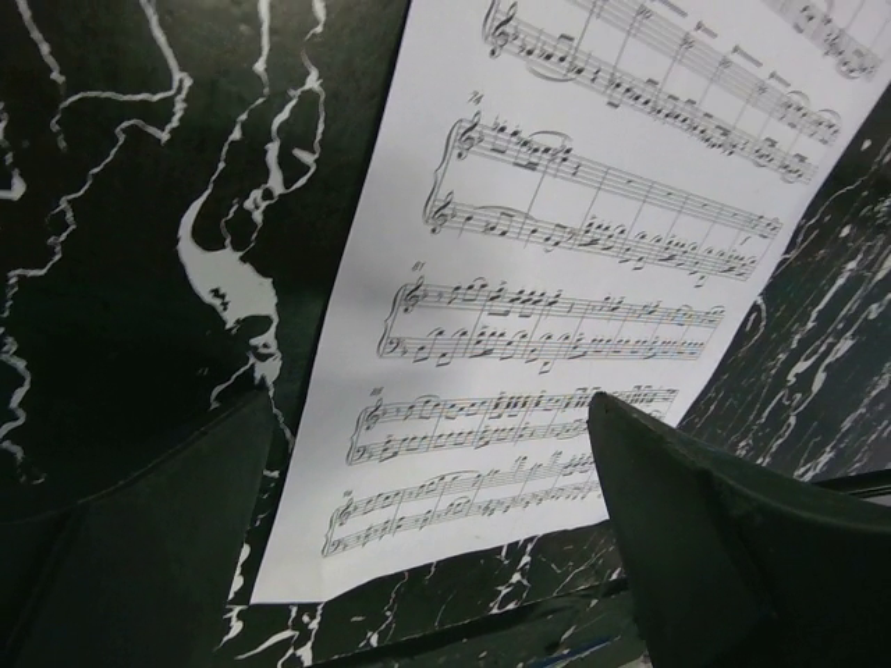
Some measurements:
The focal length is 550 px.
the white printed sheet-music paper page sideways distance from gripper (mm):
right by 51
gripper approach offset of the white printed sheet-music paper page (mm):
63
